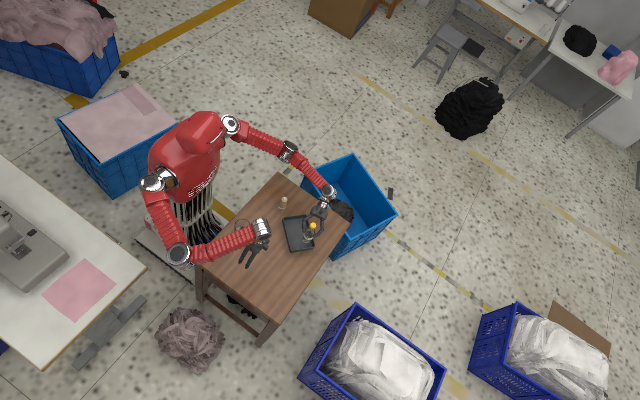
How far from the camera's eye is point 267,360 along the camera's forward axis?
8.021ft

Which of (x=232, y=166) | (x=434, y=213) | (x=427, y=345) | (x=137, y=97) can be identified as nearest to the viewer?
(x=137, y=97)

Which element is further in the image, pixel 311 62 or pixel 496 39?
pixel 496 39

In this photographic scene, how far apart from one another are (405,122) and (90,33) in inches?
110.44

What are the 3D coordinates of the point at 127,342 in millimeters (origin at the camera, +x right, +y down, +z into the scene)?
(-1161, 859, 2287)

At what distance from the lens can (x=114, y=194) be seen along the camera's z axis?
2652 millimetres

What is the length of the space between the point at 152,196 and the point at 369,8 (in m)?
3.667

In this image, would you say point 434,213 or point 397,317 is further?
point 434,213

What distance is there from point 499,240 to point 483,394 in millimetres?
1342

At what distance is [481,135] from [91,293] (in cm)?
383.1

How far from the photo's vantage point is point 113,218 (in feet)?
8.611

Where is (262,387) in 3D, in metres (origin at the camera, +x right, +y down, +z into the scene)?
(-0.358, 1.168, 2.362)

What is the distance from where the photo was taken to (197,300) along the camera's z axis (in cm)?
249.3

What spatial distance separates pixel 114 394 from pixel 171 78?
8.178 feet

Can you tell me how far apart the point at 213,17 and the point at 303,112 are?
1.434 meters

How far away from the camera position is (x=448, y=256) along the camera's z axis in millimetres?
3214

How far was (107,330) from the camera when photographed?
2.145 meters

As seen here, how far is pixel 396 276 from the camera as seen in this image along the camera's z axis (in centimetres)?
299.0

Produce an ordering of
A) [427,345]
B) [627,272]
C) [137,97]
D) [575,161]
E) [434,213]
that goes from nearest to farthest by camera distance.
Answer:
1. [137,97]
2. [427,345]
3. [434,213]
4. [627,272]
5. [575,161]

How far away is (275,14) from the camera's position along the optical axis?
13.682 ft

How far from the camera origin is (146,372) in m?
2.239

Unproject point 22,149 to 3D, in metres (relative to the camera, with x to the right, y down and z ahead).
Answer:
(-2.111, -0.358, 2.691)

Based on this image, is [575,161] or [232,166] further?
[575,161]
